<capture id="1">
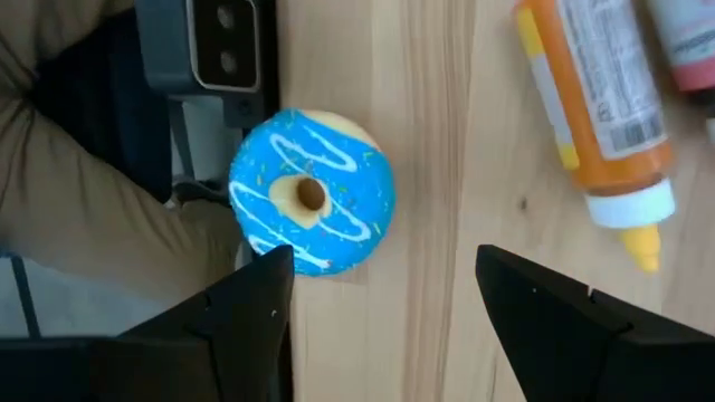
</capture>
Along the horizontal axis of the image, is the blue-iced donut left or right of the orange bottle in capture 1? Left.
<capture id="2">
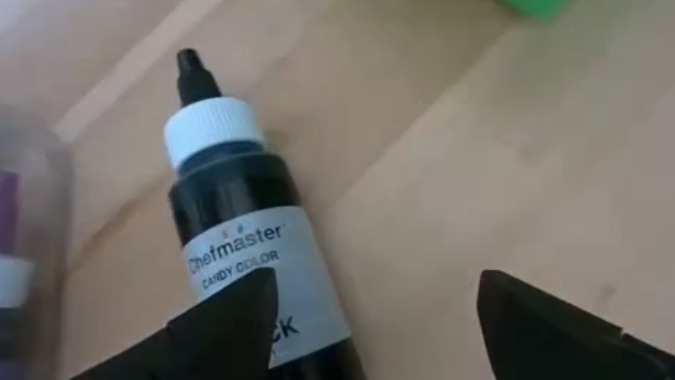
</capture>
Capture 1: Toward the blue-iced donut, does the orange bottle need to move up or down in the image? Down.
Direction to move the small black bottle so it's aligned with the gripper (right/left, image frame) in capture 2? Right.
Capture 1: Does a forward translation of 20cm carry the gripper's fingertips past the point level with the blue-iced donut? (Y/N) Y.
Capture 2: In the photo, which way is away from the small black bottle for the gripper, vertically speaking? Down.
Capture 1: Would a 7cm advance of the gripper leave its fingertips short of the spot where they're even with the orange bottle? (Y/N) N.
